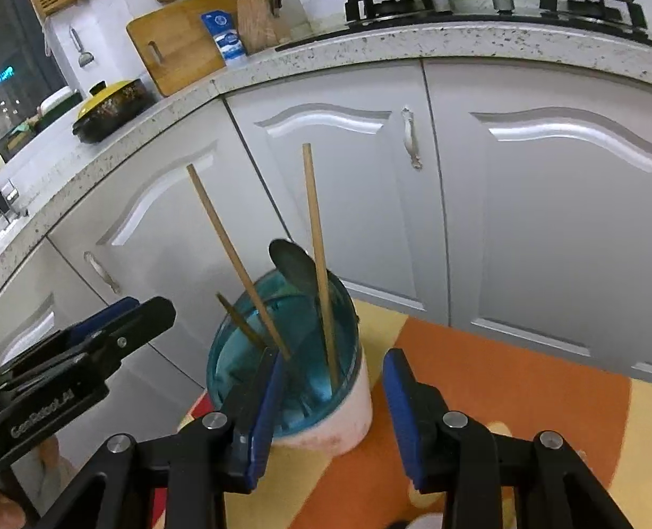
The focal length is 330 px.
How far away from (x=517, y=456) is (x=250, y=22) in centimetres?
110.3

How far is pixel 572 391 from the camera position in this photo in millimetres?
226

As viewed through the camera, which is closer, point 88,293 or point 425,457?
point 425,457

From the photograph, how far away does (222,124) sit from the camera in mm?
663

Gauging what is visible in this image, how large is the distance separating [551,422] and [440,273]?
19.34 inches

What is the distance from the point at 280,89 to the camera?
552 millimetres

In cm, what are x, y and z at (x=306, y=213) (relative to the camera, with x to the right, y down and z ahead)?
(-4.8, -12.7, 80.3)

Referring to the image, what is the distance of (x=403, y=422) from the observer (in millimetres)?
86

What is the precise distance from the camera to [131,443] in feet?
0.205

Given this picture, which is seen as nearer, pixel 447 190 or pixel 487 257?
pixel 447 190

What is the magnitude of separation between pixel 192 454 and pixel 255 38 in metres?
1.080

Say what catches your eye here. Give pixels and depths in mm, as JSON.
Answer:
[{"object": "holder", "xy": [352, 419], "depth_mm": 216}]

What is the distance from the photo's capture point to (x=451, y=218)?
56.5 cm

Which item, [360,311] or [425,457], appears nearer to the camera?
[425,457]

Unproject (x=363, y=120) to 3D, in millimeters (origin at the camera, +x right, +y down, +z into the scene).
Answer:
(63, -244, 515)

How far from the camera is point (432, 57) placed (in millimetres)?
368

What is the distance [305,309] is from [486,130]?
37.0 cm

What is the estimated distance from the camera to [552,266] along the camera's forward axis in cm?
48.9
